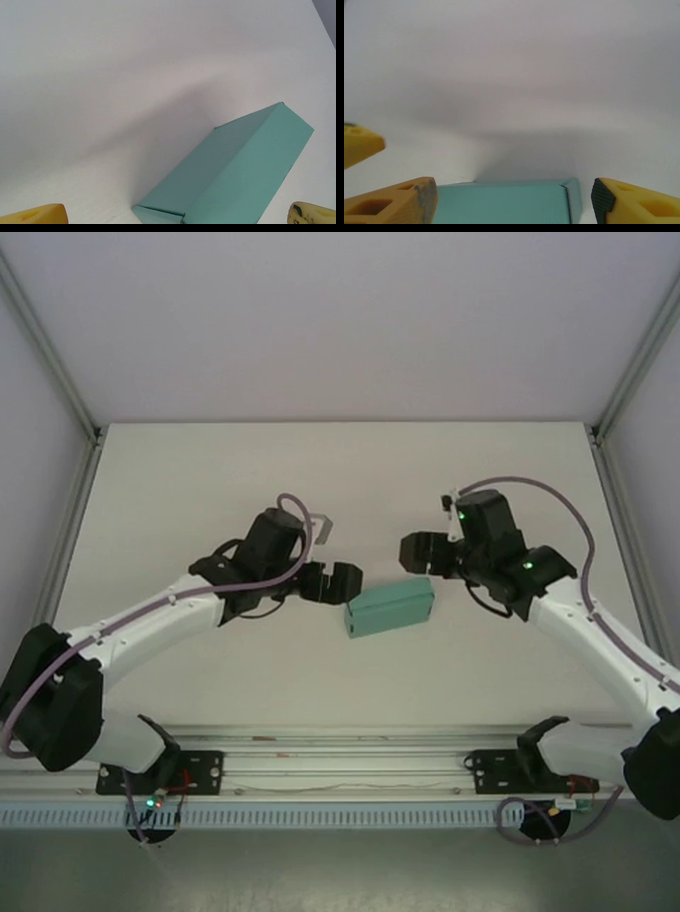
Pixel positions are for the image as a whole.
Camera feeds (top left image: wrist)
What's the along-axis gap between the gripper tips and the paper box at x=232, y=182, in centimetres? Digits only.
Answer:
5.1
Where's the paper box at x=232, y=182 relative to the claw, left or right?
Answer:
right
